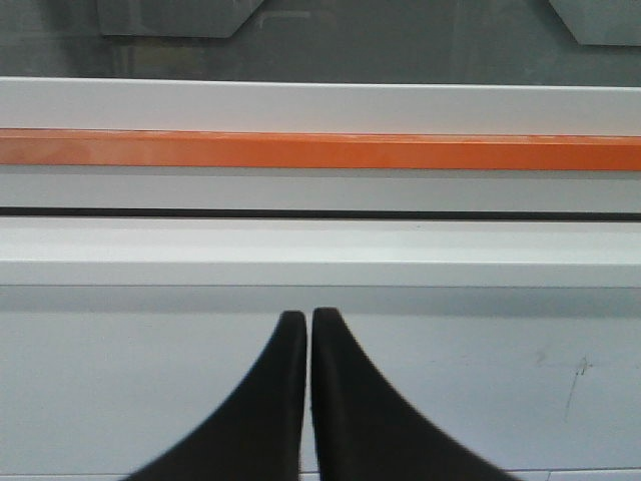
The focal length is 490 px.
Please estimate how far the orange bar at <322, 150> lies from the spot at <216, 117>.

83mm

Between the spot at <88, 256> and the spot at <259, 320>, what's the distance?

129mm

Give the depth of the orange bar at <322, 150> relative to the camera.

361mm

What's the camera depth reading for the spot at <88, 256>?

347mm

